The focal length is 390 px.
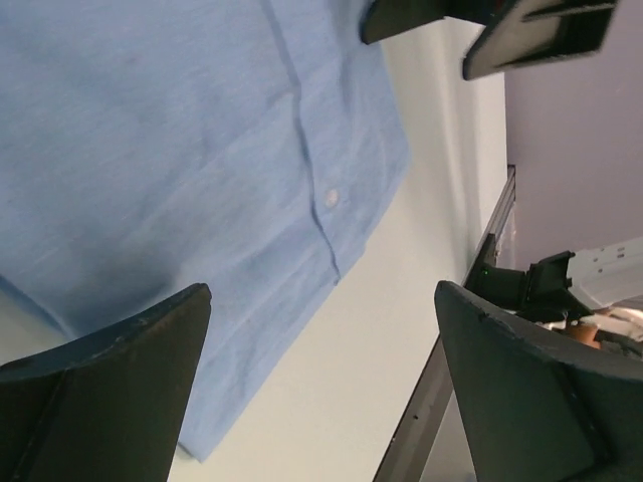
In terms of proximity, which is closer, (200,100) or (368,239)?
(200,100)

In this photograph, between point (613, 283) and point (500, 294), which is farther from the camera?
point (500, 294)

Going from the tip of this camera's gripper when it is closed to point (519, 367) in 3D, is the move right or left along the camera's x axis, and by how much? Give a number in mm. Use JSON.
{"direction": "right", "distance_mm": 45}

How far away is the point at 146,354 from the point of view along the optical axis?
9.7 cm

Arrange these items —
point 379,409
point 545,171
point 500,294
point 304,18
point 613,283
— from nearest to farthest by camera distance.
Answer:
point 304,18
point 379,409
point 613,283
point 500,294
point 545,171

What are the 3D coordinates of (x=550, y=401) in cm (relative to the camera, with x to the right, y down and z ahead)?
(4.3, 3.1, 7.3)

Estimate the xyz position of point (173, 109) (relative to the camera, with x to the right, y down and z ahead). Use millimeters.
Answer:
(-55, -47, 144)

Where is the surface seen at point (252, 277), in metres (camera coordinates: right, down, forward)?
(-0.034, 0.019, 0.191)

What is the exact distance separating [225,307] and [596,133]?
0.737 m

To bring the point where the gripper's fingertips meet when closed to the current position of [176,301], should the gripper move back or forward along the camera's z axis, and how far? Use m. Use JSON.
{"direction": "back", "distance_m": 0.029}

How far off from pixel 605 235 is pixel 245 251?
818 millimetres

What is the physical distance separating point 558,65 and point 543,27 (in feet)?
1.770

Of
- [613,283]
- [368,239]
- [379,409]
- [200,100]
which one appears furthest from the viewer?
[613,283]

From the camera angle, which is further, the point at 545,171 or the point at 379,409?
the point at 545,171

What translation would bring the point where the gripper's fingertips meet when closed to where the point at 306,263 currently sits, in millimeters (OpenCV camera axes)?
(-7, -3, 78)

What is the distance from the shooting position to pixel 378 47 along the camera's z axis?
272 mm

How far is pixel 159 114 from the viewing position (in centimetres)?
14.1

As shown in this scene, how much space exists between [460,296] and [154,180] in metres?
0.113

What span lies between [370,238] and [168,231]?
0.601 ft

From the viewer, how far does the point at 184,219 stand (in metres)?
0.154

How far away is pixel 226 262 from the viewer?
17.5 cm

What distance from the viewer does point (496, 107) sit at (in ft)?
1.999

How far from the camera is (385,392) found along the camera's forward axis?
363 millimetres

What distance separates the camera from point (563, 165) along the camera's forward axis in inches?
28.44

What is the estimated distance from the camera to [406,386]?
1.342ft

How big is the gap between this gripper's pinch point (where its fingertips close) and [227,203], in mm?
56

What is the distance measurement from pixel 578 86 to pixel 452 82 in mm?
354
